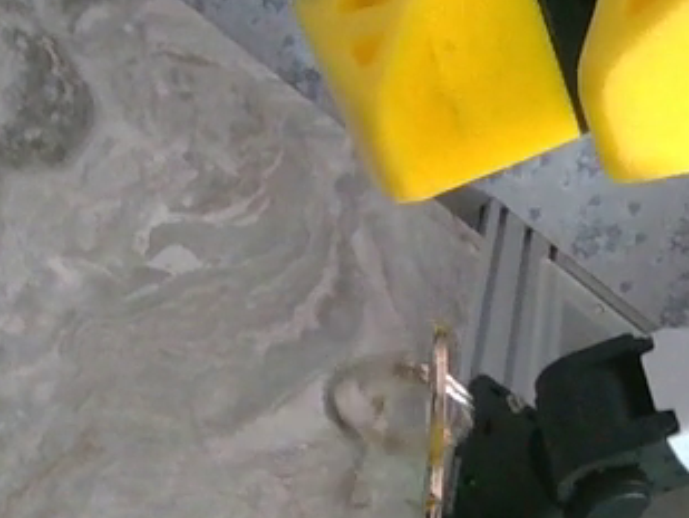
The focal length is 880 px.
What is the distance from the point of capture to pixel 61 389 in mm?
426

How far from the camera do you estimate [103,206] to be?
508 mm

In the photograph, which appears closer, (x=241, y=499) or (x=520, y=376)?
(x=241, y=499)

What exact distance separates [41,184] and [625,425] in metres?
0.34

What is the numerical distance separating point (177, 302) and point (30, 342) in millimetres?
91

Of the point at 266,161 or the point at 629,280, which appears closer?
the point at 266,161

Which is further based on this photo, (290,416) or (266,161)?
(266,161)

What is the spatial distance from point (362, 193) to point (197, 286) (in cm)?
19.1

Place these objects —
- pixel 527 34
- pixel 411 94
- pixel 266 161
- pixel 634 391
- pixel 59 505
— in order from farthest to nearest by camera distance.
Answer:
1. pixel 266 161
2. pixel 634 391
3. pixel 59 505
4. pixel 527 34
5. pixel 411 94

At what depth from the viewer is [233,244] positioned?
0.55 metres

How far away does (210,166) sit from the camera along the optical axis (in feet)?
1.91

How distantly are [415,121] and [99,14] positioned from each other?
53.5 centimetres

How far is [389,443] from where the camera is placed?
1.737ft

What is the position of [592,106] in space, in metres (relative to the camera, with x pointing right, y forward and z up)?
(0.027, 0.094, 0.017)

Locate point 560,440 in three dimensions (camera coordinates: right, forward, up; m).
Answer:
(0.115, 0.454, -0.096)

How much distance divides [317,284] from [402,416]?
101 millimetres

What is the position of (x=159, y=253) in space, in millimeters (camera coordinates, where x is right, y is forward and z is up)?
(-105, 512, 3)

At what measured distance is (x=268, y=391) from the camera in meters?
0.50

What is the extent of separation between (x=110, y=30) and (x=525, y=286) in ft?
1.23

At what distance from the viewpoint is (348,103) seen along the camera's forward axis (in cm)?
11.7

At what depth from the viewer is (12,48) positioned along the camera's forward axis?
53.8 cm

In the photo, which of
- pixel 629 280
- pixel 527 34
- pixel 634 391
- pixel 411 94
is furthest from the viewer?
pixel 629 280

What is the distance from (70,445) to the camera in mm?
412
